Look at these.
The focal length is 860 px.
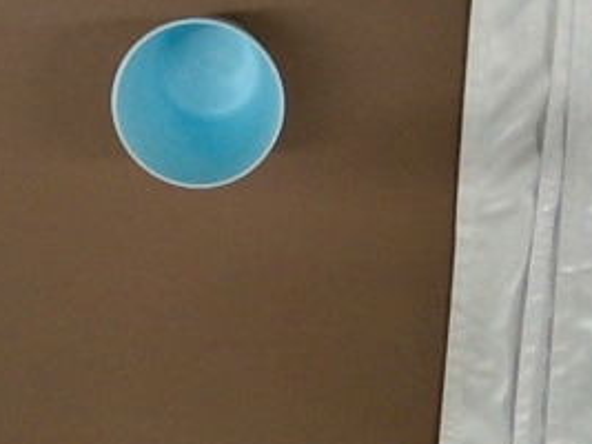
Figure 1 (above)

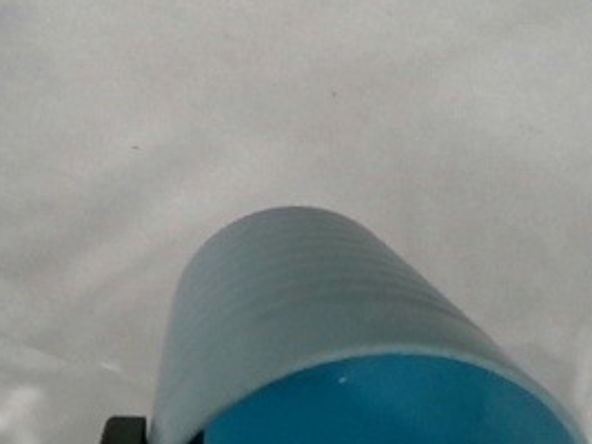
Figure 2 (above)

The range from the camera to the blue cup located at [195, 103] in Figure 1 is 45.7 cm.
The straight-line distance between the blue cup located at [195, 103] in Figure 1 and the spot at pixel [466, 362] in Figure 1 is 21.7 cm.
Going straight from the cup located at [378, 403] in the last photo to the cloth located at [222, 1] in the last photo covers 24.2 cm.
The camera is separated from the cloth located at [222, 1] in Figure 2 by 40.4 cm.
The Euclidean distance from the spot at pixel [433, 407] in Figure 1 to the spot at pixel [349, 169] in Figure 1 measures 15.7 cm.
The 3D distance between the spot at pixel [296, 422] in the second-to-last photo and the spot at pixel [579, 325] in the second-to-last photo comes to 17.3 cm.
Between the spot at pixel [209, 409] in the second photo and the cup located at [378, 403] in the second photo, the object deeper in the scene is the cup located at [378, 403] in the second photo.
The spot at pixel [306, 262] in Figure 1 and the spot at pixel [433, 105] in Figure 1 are 11.2 cm apart.
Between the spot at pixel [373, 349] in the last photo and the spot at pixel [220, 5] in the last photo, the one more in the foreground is the spot at pixel [373, 349] in the last photo.
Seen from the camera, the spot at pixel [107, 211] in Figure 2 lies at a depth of 42.9 cm.
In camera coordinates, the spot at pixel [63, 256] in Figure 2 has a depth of 43.2 cm.
